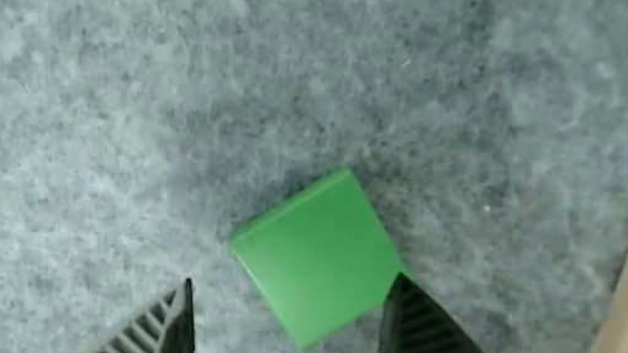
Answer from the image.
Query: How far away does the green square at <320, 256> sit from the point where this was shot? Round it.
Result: 14 cm
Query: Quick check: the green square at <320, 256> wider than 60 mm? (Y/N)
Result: N
